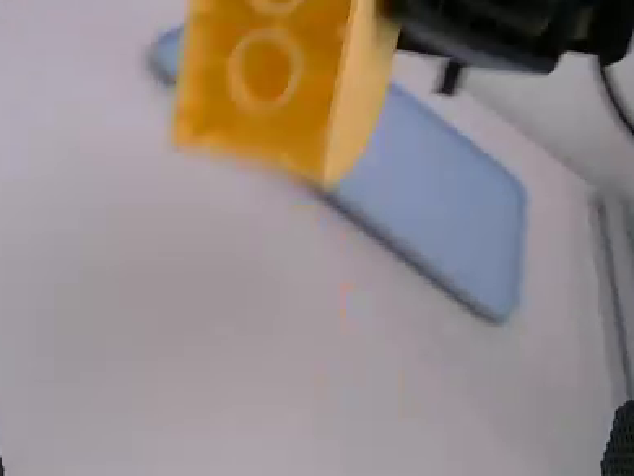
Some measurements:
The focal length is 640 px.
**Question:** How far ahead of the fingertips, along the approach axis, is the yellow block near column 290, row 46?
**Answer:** 0.014 meters from the fingertips.

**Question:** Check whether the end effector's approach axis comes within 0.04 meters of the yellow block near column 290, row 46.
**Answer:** no

